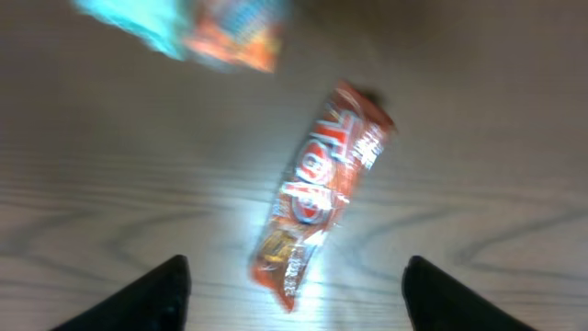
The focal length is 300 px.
- In this picture, how far from the camera is the spot at pixel column 548, row 141?
- I'd estimate 231 mm.
- What's the distance between the spot at pixel column 88, row 260 and the spot at pixel column 301, row 37?
- Estimated: 269 mm.
- How far does the spot at pixel column 548, row 141 sit from the spot at pixel column 357, row 28?
- It's about 173 mm.
- Given the spot at pixel column 357, row 28 and the spot at pixel column 88, row 260, return the one closer to the camera.
- The spot at pixel column 357, row 28, I think.
- Guess how far the spot at pixel column 123, row 174 is from the lens.
- Estimated at 245 mm.
- What depth would a depth sensor at the camera report for the spot at pixel column 171, row 159?
- I'd say 241 mm.
